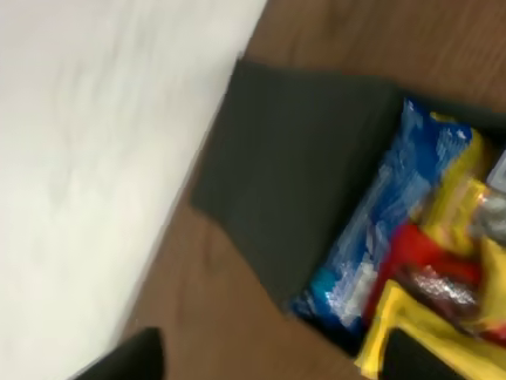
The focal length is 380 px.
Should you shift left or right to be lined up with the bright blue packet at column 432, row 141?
right
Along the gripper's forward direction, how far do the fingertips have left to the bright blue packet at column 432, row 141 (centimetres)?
19.6 centimetres
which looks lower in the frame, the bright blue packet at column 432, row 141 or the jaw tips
the jaw tips
